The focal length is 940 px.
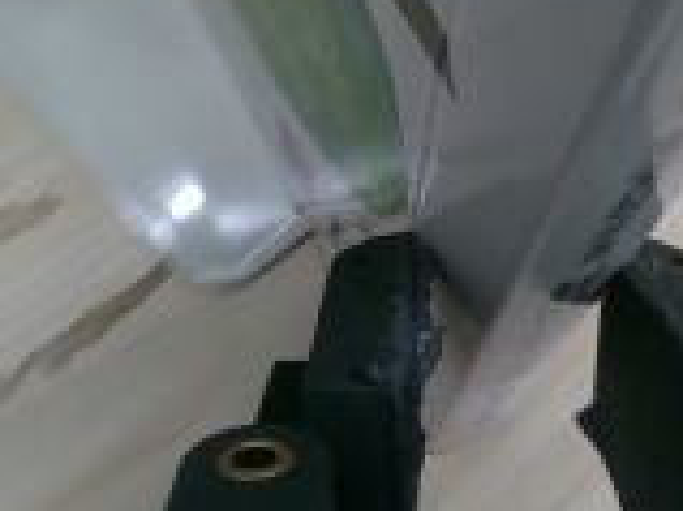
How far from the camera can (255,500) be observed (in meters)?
0.068

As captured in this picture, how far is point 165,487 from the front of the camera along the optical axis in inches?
5.99

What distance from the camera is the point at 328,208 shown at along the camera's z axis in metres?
0.156

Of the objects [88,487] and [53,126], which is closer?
[88,487]

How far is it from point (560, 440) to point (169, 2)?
0.111 meters

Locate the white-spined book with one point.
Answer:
(594, 10)

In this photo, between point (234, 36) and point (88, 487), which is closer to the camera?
point (88, 487)

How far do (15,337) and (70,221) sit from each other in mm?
22

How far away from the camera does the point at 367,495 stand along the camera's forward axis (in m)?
0.078

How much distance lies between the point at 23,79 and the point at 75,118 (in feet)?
0.043

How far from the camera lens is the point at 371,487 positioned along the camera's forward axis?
0.078m

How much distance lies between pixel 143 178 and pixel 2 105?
0.101ft

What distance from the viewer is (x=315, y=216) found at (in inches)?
6.47

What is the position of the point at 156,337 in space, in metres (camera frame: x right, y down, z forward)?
(-0.031, 0.014, 0.162)

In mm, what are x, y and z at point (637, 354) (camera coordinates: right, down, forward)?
(29, 10, 88)

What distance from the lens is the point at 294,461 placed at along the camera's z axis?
0.072 metres

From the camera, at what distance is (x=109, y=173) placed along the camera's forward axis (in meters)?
0.172
